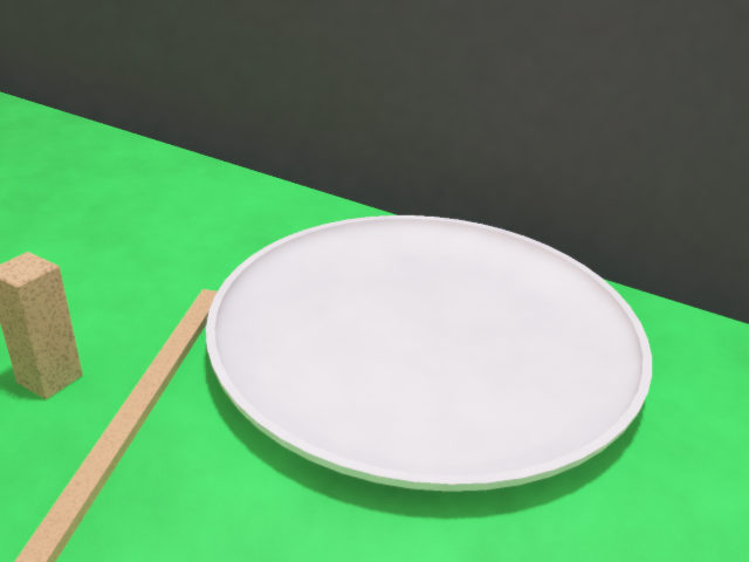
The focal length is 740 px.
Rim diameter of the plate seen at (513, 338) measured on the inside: 8.9 inches
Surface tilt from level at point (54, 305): 90 degrees
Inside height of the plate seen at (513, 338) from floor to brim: 0.6 inches
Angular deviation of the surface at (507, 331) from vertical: 90 degrees
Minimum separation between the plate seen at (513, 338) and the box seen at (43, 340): 2.5 inches
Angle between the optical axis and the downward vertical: 57 degrees
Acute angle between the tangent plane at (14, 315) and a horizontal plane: 90 degrees
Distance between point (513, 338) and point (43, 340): 9.5 inches
